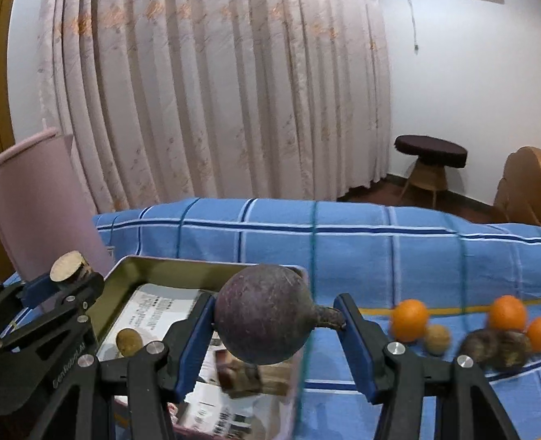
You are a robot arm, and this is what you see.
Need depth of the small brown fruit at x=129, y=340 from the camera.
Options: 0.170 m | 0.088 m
0.170 m
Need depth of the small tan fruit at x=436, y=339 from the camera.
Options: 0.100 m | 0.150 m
0.150 m
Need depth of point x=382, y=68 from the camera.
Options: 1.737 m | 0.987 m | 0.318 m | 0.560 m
1.737 m
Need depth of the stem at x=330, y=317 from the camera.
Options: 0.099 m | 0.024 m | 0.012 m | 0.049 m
0.099 m
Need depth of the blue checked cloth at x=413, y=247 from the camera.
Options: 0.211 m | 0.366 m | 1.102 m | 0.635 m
0.211 m
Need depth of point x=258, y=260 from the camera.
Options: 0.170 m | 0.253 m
0.253 m
